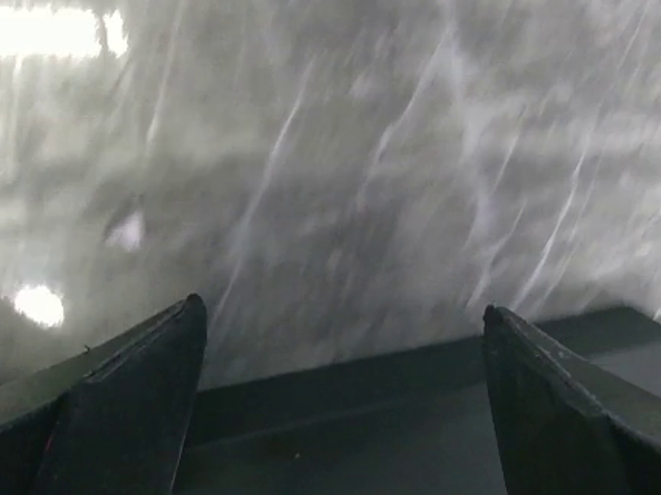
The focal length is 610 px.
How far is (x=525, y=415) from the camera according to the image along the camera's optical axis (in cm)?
10.9

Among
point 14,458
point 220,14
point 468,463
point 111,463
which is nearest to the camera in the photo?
point 14,458

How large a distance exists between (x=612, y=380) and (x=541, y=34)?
0.099 m

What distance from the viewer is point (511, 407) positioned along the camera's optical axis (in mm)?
120

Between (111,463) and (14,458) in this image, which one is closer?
(14,458)

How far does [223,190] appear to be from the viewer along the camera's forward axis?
5.81 inches

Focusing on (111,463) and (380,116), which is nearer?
(111,463)

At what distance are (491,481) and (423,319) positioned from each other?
48 millimetres

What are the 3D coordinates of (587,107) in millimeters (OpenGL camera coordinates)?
(72, 39, -164)

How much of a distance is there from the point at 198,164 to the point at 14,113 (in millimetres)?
40

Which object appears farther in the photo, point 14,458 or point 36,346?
point 36,346

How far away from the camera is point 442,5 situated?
146 millimetres

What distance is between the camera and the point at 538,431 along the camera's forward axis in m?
0.101

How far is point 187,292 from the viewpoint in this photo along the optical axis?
151mm

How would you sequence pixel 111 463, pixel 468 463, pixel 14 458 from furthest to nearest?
1. pixel 468 463
2. pixel 111 463
3. pixel 14 458

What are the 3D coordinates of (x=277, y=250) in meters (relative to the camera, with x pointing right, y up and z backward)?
(-0.013, -0.001, -0.155)

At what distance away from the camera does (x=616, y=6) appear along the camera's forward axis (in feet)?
0.516

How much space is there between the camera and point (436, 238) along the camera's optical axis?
16.5cm

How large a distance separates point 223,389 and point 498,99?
105 millimetres

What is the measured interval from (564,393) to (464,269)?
0.082m

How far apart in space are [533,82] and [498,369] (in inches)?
3.07

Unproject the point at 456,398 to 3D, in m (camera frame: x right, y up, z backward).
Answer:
(0.032, -0.039, -0.154)

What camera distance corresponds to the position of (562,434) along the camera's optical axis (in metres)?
0.088
